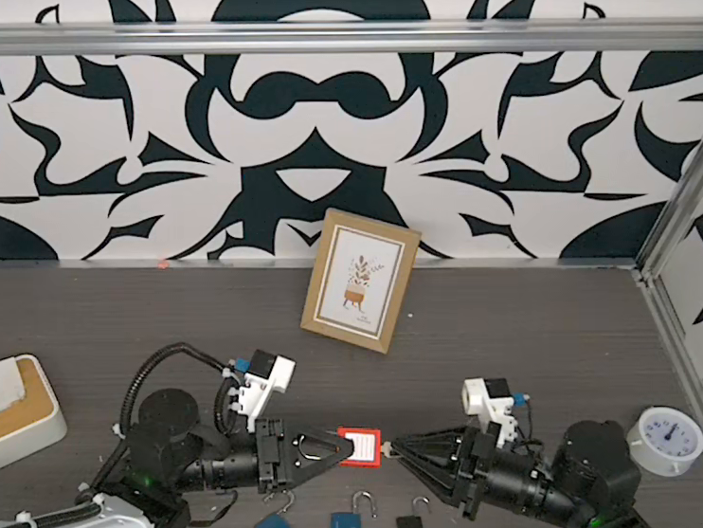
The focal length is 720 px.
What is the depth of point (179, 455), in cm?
67.7
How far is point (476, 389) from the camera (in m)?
0.778
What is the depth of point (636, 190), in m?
1.181
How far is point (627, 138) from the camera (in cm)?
110.9
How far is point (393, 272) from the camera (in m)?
1.067
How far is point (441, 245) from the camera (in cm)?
126.5
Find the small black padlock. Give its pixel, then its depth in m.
(410, 527), 0.937 m
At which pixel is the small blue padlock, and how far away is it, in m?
(346, 526), 0.932 m
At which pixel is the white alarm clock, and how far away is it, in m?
(664, 439), 1.000 m
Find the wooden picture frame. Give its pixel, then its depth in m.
(361, 272), 1.090 m
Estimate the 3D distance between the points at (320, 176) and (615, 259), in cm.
56.8
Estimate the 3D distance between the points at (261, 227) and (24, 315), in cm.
43.0
